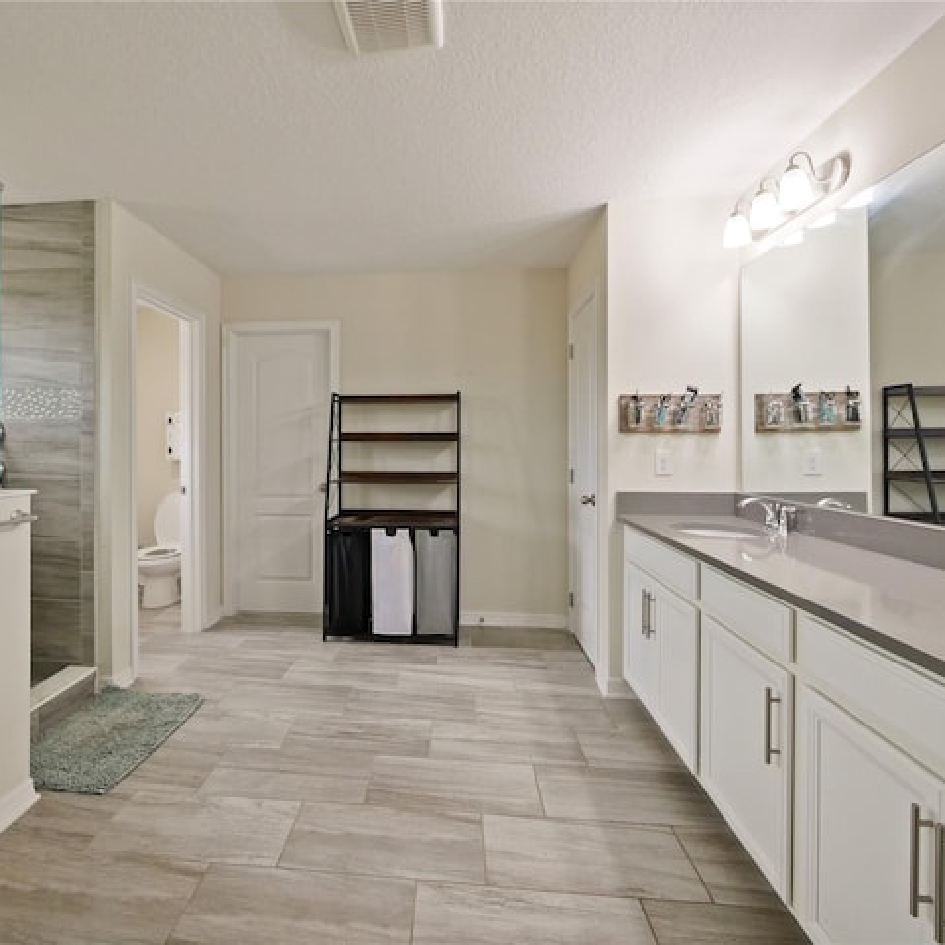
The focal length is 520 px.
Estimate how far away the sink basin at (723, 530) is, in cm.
220.0
